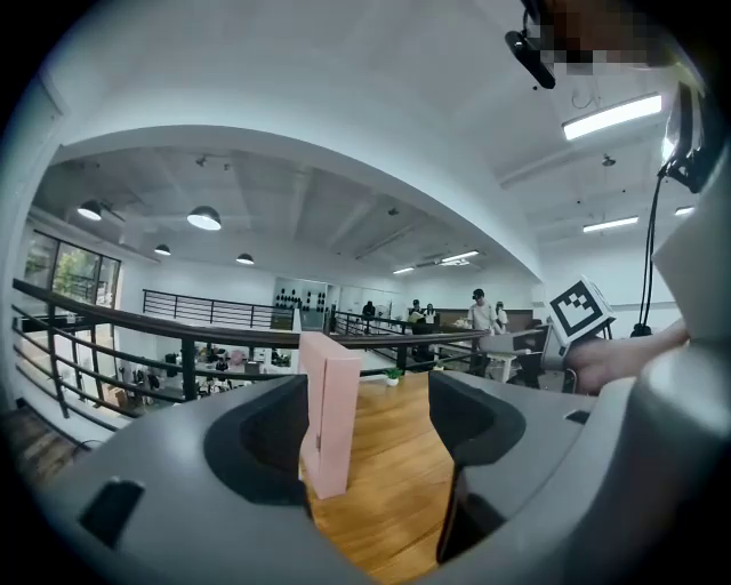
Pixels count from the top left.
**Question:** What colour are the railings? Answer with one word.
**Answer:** Black

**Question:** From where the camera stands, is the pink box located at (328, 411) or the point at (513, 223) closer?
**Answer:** The pink box located at (328, 411) is the nearer one.

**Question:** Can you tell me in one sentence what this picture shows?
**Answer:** A fisheye view over a gripper's dark jaws shows a tall pink box on a wooden surface, with black railings, hanging lights and several people in a large white-walled room behind it.

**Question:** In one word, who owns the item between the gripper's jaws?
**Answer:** Unknown

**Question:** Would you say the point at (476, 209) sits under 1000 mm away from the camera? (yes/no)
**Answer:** no

